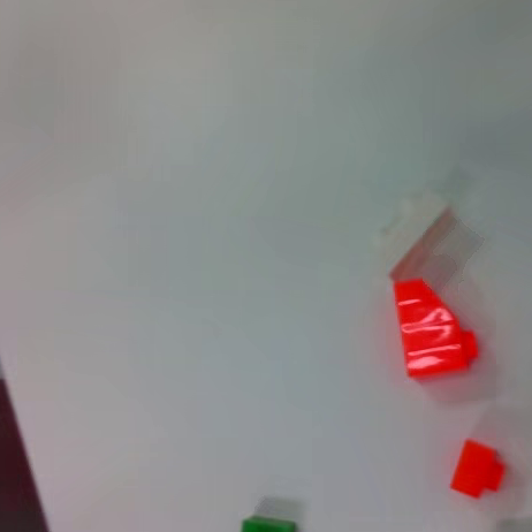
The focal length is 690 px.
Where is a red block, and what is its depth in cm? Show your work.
Location: (437, 347)
Opposite edges: (430, 288), (444, 372)
Apparent span = √((444 - 430)² + (372 - 288)²) = 85 px
Physical span ≈ 2.9 cm
Distance from the camera = focal length · physical span / apparent span = 690 · 2.9 / 85 = 23.5 cm
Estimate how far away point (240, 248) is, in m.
0.27
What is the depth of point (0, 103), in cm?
30.1
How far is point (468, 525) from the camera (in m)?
0.23
